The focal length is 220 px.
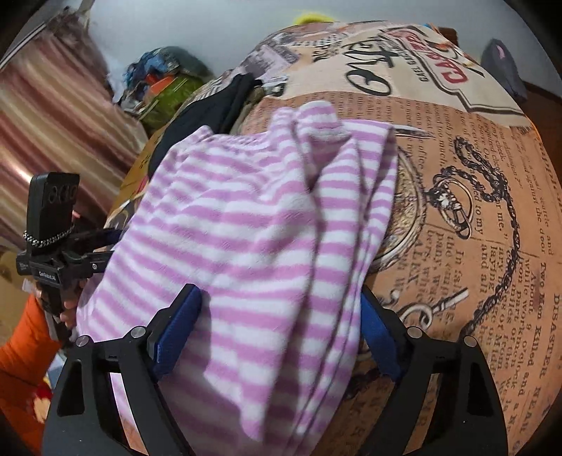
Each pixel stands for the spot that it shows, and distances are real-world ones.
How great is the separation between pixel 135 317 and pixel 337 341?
0.113 metres

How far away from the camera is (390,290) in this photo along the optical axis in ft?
0.362

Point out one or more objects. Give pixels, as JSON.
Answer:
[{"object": "printed bedspread", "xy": [474, 218]}, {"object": "striped curtain", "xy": [46, 133]}]

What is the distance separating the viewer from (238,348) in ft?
0.279

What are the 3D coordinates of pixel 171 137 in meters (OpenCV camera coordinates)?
(-0.214, -0.199, 0.381)

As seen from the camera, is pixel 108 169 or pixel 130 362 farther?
pixel 108 169

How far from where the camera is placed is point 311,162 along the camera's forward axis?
0.424 ft

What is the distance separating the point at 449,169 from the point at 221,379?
0.718 ft

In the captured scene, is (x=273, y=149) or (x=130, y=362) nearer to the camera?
(x=130, y=362)

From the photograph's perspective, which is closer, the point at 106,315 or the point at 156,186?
the point at 106,315

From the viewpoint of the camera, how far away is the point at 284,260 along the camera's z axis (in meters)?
0.101

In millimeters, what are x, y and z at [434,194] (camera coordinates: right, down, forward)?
(125, -31, 134)

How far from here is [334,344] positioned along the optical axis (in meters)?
0.090

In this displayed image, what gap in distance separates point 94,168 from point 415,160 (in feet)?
6.169

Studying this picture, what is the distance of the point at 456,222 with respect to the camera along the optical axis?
0.118 metres

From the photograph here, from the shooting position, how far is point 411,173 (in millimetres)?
148

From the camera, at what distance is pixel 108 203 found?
1310mm

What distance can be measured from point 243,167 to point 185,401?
148 millimetres
